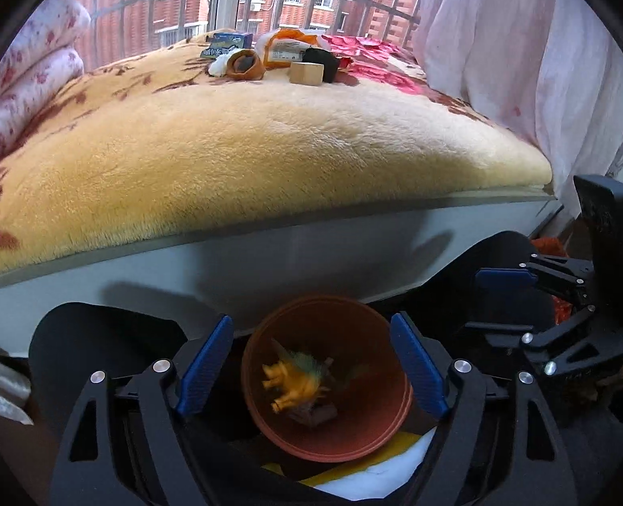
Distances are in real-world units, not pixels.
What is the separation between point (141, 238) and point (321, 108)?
16.4 cm

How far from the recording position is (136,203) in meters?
0.122

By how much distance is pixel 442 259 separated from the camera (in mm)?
485

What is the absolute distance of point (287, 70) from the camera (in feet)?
1.074

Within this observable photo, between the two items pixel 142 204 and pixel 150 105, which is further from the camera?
pixel 150 105

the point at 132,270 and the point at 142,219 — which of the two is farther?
the point at 132,270

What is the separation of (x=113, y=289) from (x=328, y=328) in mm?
352

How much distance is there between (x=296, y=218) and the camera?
192 millimetres

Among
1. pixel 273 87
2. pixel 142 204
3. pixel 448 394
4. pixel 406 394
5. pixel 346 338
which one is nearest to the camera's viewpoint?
pixel 448 394

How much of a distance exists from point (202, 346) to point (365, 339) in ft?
1.200

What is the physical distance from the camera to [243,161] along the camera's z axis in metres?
0.142

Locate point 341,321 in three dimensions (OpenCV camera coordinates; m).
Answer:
(0.051, 0.115, 0.403)

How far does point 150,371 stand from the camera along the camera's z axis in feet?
0.206

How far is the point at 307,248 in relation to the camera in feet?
0.937

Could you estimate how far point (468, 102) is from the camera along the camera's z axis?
54.0 centimetres

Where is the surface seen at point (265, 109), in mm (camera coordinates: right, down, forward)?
(-34, -106, 158)

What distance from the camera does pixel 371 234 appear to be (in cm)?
30.7

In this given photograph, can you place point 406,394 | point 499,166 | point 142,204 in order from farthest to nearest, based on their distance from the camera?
point 406,394, point 499,166, point 142,204

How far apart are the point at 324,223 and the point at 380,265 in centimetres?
18.0

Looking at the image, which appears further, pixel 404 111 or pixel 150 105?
pixel 404 111

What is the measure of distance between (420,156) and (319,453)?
347mm

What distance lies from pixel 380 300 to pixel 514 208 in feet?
1.231

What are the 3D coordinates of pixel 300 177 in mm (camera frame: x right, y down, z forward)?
(-7, -50, 159)
